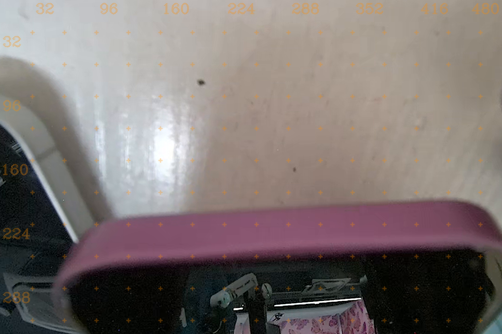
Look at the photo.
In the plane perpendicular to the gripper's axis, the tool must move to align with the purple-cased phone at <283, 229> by 0 cm to the left and 6 cm up.
